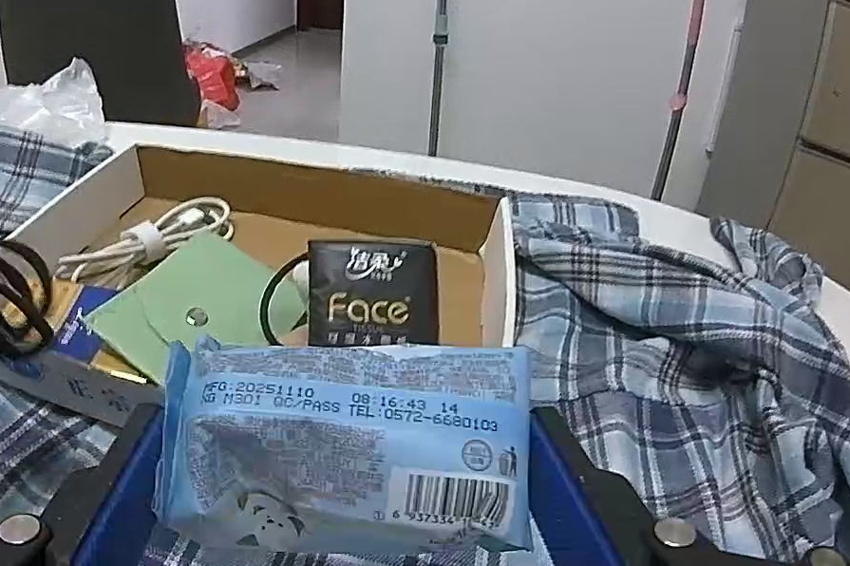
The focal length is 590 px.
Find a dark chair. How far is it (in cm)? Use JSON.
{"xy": [90, 26], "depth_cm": 97.9}
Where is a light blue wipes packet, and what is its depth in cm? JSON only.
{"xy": [348, 434], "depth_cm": 10.0}
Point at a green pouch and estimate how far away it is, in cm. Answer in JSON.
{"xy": [191, 311], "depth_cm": 25.9}
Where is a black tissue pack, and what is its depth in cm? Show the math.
Pixel: (370, 306)
Opposite edges: (308, 294), (438, 290)
Apparent size = sqrt((438 - 308)^2 + (294 - 290)^2) = 130 px
True size: about 4.8 cm
Distance = focal length * true size / apparent size = 590 * 4.8 / 130 = 21.8 cm
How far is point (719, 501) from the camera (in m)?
0.186
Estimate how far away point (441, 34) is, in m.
1.270
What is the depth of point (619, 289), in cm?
29.6
